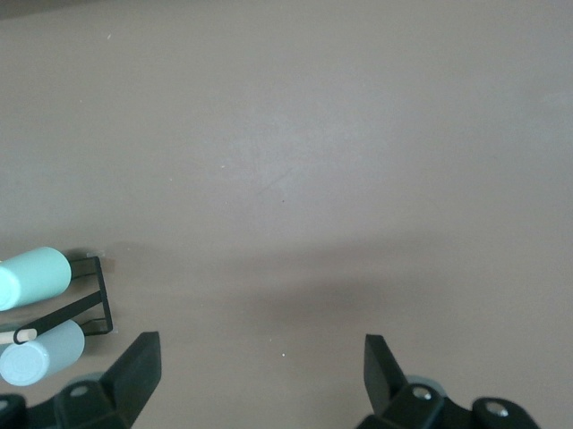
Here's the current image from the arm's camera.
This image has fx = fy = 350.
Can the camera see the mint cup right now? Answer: yes
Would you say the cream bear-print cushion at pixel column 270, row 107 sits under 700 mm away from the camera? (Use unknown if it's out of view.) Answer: unknown
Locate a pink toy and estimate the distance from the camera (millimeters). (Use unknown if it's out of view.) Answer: unknown
